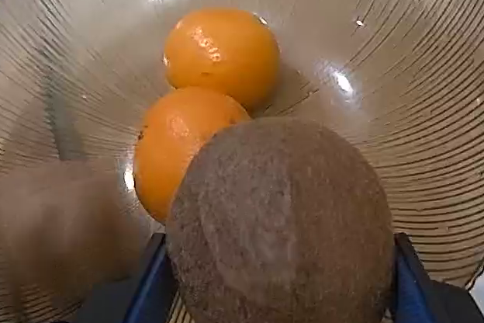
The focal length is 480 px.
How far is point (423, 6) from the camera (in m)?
0.209
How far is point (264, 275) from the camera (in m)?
0.090
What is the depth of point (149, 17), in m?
0.268
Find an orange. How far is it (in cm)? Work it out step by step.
Position in the image: (226, 52)
Edge pixels: (167, 36), (279, 69)
Size in pixels = √((279 − 167)² + (69 − 36)²) = 117 px
True size ≈ 5.3 cm
Depth = focal length × true size / size in pixels = 480 × 5.3 / 117 = 21.7 cm
